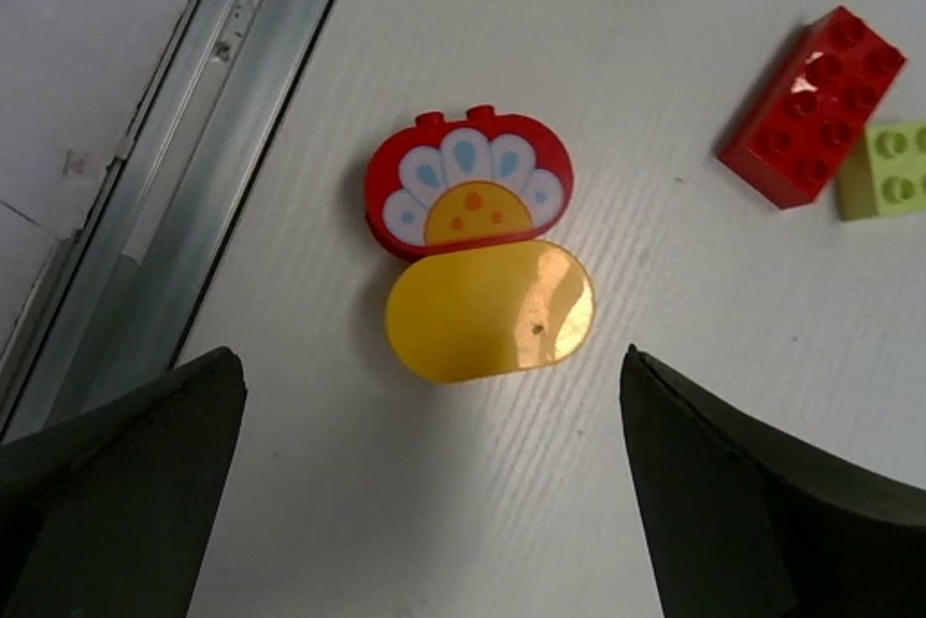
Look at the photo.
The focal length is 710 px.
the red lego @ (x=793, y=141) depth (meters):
0.234
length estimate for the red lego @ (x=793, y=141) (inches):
2.6
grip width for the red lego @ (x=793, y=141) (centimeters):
3.4
